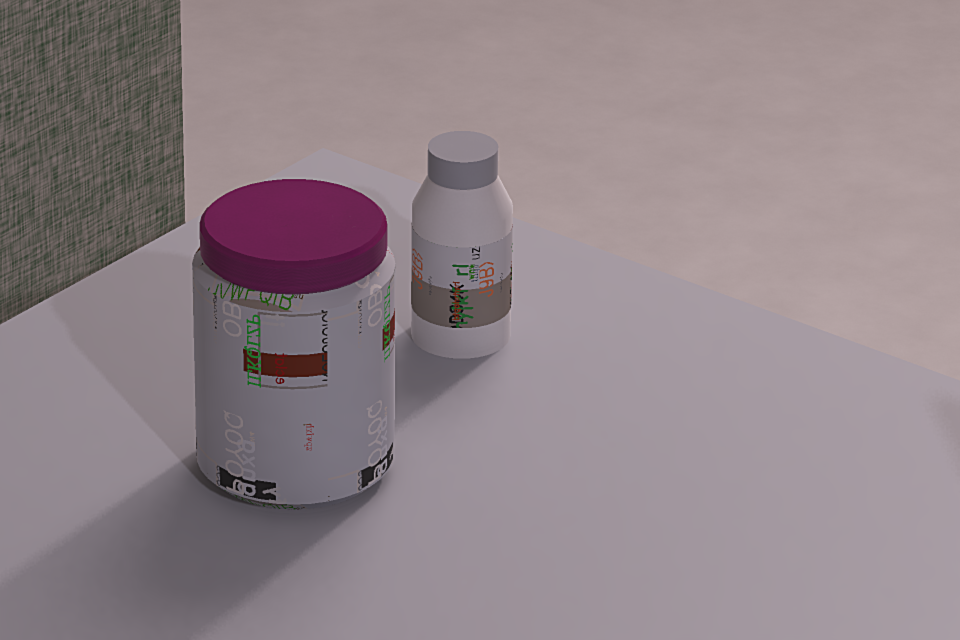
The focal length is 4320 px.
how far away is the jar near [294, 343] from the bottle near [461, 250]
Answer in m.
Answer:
Around 0.15 m.
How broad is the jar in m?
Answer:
Around 0.08 m.
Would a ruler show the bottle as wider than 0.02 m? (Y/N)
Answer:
Y.
